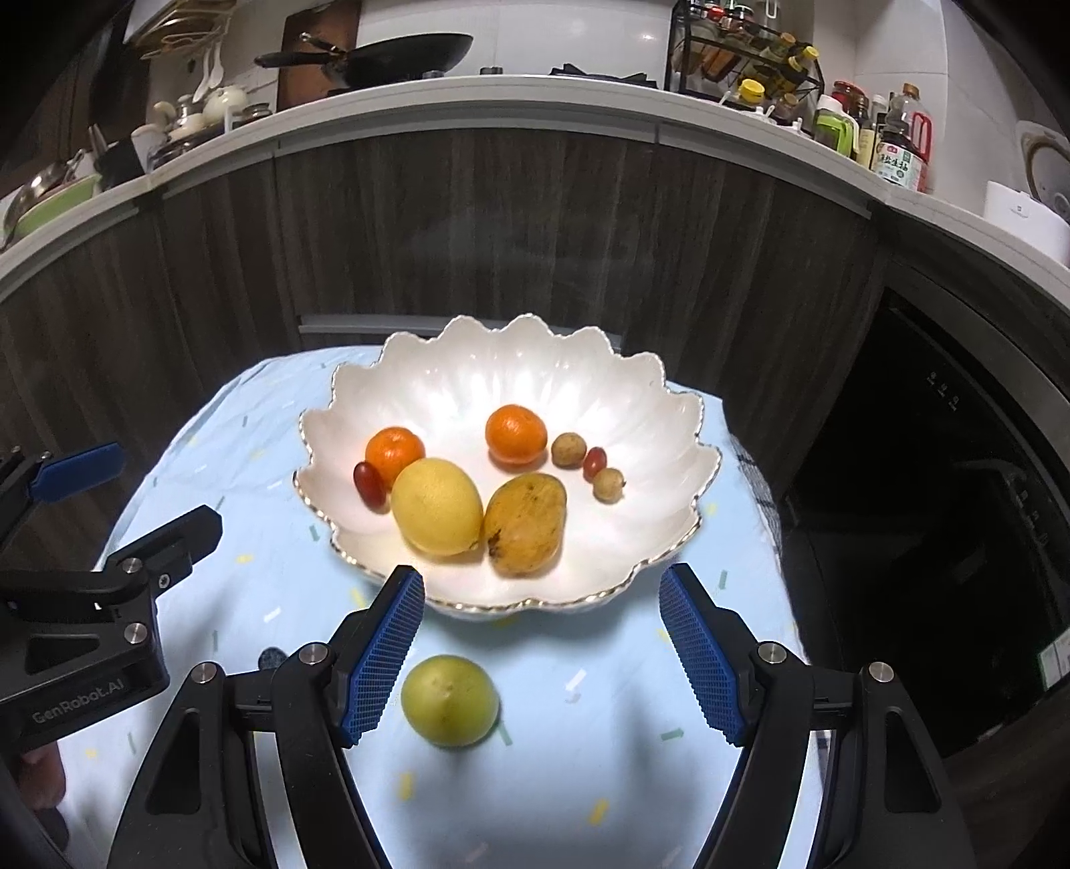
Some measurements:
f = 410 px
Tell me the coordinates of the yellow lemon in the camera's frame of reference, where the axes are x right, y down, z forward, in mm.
(-58, 25, 226)
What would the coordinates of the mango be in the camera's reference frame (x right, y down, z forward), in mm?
(-8, 35, 234)
